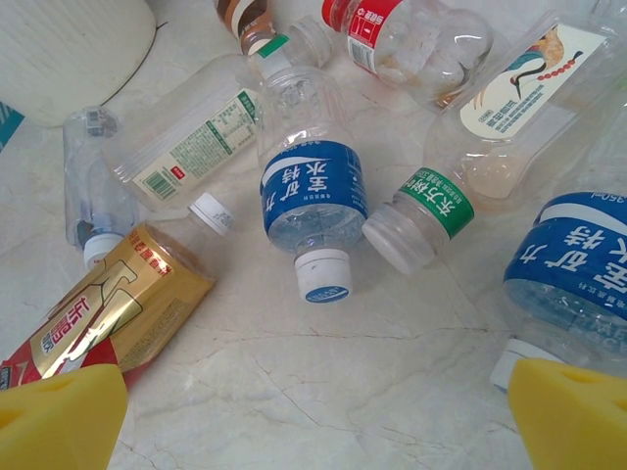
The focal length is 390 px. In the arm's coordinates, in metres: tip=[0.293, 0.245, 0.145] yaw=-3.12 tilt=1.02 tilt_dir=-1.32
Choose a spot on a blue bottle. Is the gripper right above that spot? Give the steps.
Blue bottle: pixel (312, 181)
Spot straight below the gripper: (404, 419)
Error right in the picture ~ -0.025 m
Error up in the picture ~ 0.118 m
Picture right, in the arm's axes = (cos(yaw), sin(yaw)) = (cos(-3.12), sin(-3.12)) = (-1.000, -0.022)
Picture up, in the arm's axes = (-sin(yaw), cos(yaw)) = (0.022, -1.000)
Move = error right * picture right + error up * picture up = -0.025 * (-1.000, -0.022) + 0.118 * (0.022, -1.000) = (0.028, -0.117) m
Target = tip + move = (0.293, 0.245) + (0.028, -0.117) = (0.321, 0.128) m
Distance to move = sqrt(0.028**2 + (-0.117)**2) = 0.120 m
Lined up (within 0.02 m)? 0.120 >= 0.02, so no
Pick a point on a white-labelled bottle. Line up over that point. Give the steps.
White-labelled bottle: pixel (168, 151)
Spot straight below the gripper: (404, 419)
Error right in the picture ~ -0.141 m
Error up in the picture ~ 0.183 m
Picture right, in the arm's axes = (cos(yaw), sin(yaw)) = (cos(-3.12), sin(-3.12)) = (-1.000, -0.022)
Picture up, in the arm's axes = (-sin(yaw), cos(yaw)) = (0.022, -1.000)
Move = error right * picture right + error up * picture up = -0.141 * (-1.000, -0.022) + 0.183 * (0.022, -1.000) = (0.145, -0.180) m
Target = tip + move = (0.293, 0.245) + (0.145, -0.180) = (0.438, 0.065) m
Distance to move = sqrt(0.145**2 + (-0.180)**2) = 0.231 m
Lined up to begin with (within 0.02 m)? 0.231 >= 0.02, so no
